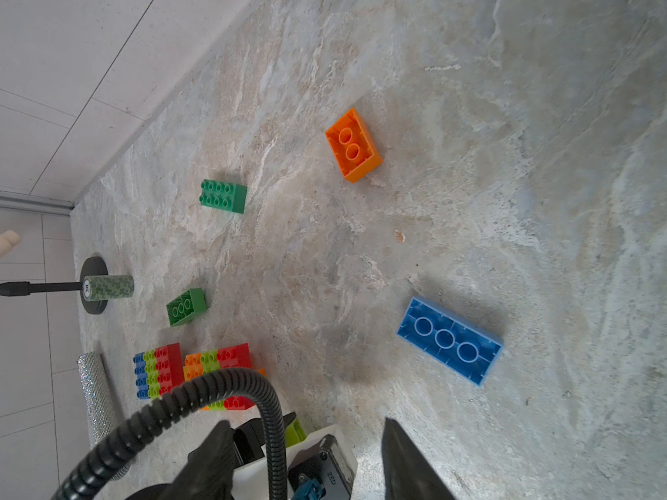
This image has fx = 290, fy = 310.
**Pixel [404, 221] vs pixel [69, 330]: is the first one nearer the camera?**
yes

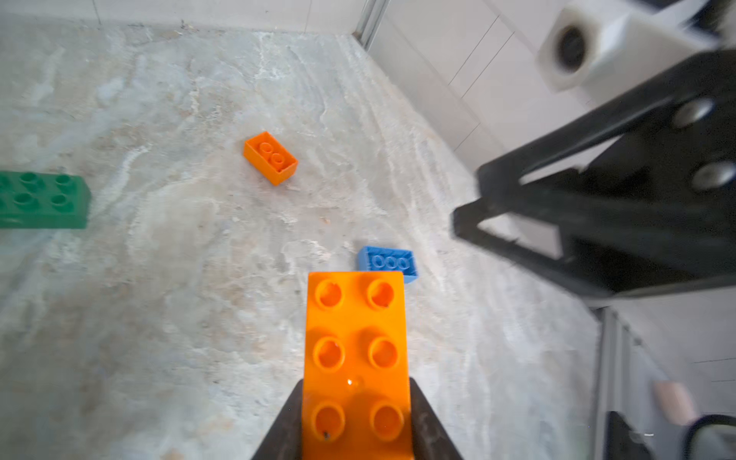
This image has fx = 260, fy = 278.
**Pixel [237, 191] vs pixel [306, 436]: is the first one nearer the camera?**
no

